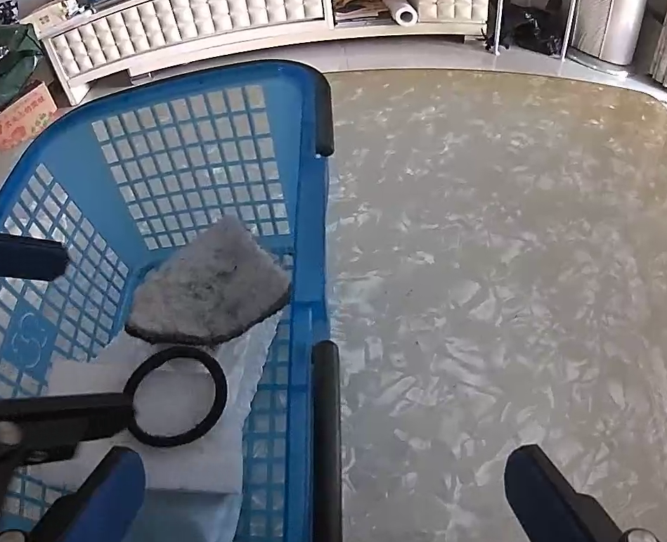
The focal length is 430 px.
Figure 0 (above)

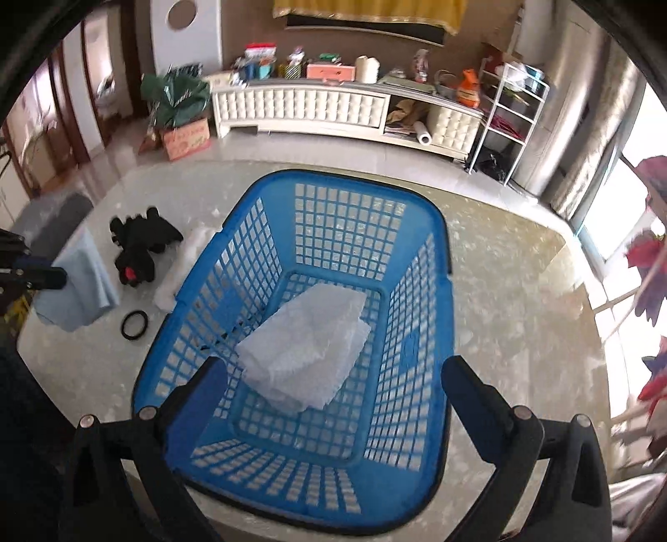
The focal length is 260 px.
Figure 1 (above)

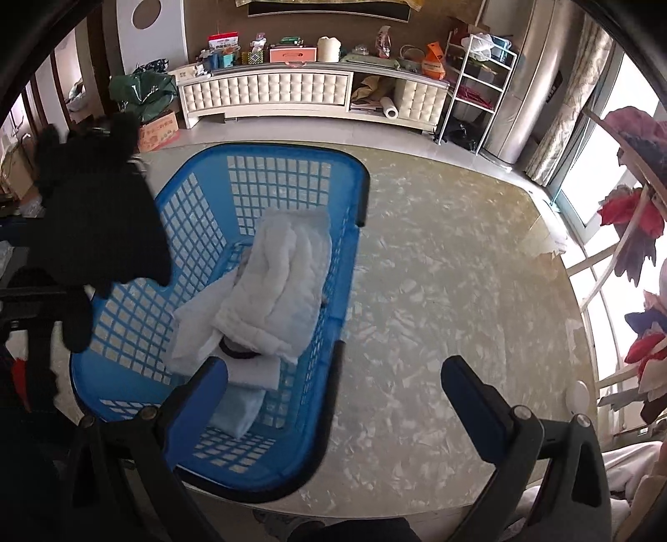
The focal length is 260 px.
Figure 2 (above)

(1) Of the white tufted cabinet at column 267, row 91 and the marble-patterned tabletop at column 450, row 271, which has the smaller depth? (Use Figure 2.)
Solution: the marble-patterned tabletop
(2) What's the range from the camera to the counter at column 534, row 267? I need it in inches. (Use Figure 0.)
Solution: 11.0 in
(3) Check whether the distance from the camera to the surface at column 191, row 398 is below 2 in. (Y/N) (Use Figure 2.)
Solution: N
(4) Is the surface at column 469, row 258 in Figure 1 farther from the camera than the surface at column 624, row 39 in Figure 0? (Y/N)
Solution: N
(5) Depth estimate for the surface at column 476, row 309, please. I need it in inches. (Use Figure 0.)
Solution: 10.4 in
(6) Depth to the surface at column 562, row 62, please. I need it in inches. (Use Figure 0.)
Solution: 54.5 in
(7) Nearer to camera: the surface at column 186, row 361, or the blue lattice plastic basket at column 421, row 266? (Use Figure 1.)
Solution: the surface at column 186, row 361
